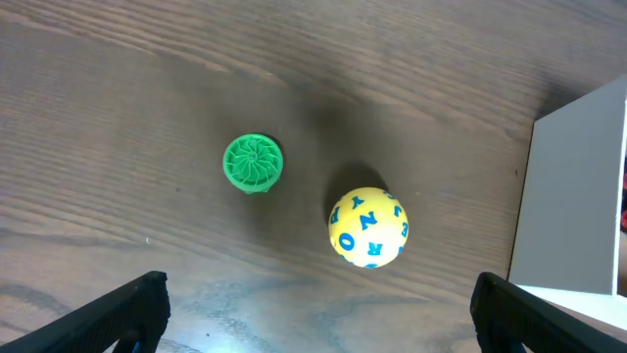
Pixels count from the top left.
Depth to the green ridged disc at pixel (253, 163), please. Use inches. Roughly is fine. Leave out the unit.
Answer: 11
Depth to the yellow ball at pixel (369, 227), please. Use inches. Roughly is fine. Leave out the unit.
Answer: 9
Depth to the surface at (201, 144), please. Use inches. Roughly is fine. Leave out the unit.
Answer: 12
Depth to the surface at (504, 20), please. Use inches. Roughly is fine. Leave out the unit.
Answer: 15
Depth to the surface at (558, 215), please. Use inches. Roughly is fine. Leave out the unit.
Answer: 11
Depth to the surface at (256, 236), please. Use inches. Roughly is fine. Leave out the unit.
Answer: 11
